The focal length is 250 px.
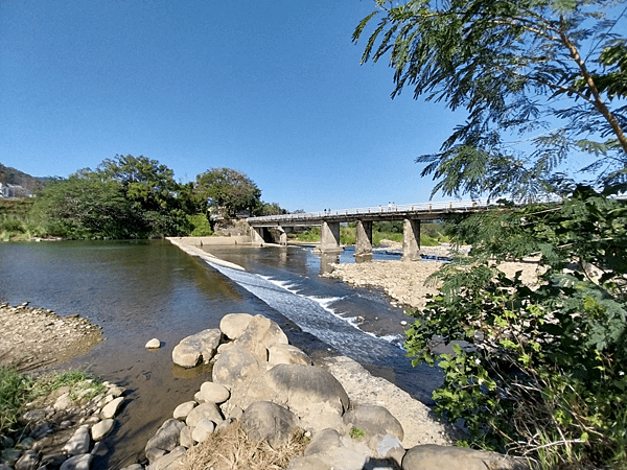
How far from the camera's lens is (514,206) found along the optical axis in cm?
223

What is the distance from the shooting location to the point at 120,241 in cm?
3544

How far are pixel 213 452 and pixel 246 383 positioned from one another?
4.54 ft

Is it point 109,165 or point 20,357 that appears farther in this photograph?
point 109,165

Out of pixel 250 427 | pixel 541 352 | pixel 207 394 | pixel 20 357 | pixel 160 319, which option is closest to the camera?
pixel 541 352

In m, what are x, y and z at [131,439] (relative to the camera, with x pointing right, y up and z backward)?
(-2.34, -2.62, -3.21)

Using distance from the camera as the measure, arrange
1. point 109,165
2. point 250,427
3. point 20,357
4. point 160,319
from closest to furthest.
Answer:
point 250,427
point 20,357
point 160,319
point 109,165

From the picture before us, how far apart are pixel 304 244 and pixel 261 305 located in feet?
105

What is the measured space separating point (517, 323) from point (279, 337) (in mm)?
4068

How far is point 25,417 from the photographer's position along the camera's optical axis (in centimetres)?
321

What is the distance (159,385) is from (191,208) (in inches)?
2014

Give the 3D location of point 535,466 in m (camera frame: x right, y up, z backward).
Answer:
(1.51, -1.57, -1.70)

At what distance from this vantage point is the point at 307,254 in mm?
27828

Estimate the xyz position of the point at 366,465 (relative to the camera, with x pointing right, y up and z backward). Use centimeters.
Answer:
(55, -238, -258)

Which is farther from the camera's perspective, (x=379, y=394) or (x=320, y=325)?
(x=320, y=325)

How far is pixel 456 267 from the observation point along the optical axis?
2.46 meters

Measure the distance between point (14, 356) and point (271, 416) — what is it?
577 cm

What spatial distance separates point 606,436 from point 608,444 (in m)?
0.06

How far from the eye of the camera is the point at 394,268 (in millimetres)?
15977

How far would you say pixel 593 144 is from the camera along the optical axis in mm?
1944

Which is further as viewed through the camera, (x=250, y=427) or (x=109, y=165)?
(x=109, y=165)

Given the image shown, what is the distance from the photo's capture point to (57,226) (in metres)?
33.9

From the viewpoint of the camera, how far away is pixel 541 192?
2.12m
